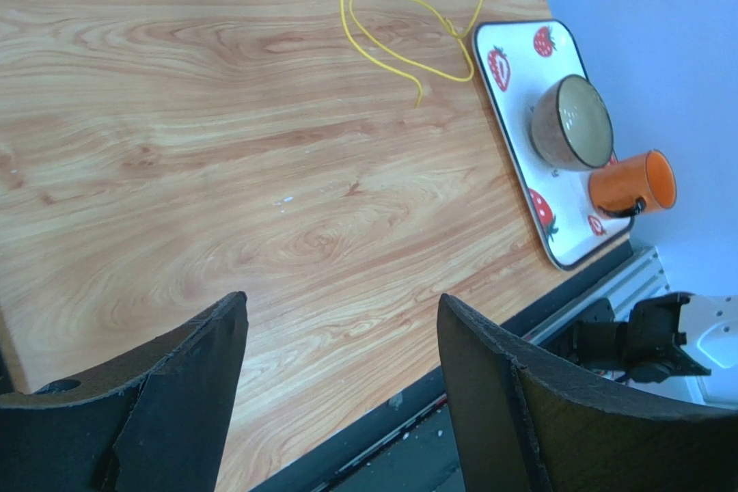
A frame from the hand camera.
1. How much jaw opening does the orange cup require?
7.9 cm
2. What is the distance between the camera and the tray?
65.5 cm
